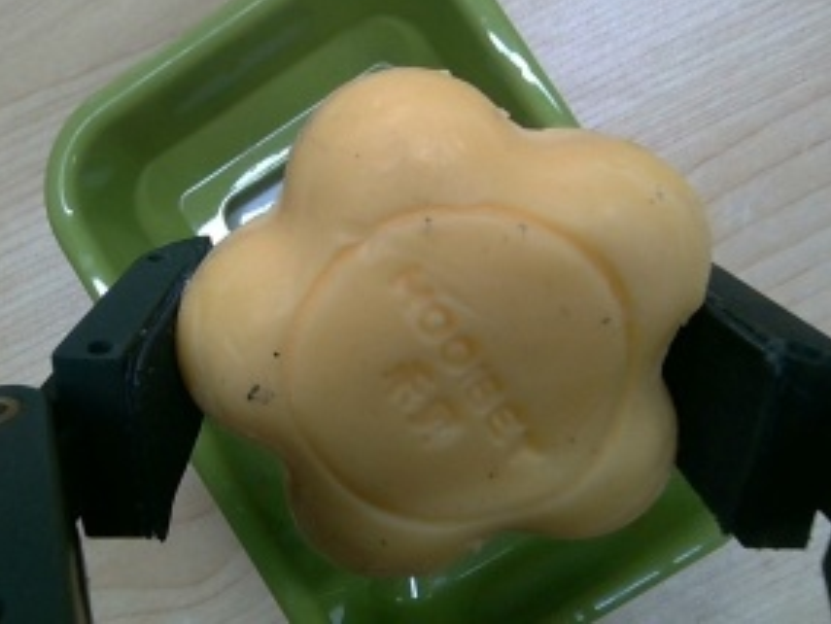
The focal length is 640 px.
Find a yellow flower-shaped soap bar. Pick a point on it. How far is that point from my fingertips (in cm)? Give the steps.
Where the fingertips would meet: at (409, 285), depth ≈ 11.2 cm
Yellow flower-shaped soap bar: at (427, 325), depth ≈ 6.1 cm
Forward = object depth - fingertip depth = 6.1 - 11.2 = -5.1 cm
Right of the fingertips ≈ -0.3 cm
Down from the fingertips ≈ 0.3 cm
Distance = √(forward² + right² + down²) = √((-5.1)² + (-0.3)² + 0.3²) = 5.1 cm
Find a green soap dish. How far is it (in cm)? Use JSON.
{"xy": [170, 150], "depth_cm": 13.8}
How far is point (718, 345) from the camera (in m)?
0.072
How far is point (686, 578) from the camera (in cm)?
14.3
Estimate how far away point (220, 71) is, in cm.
12.5
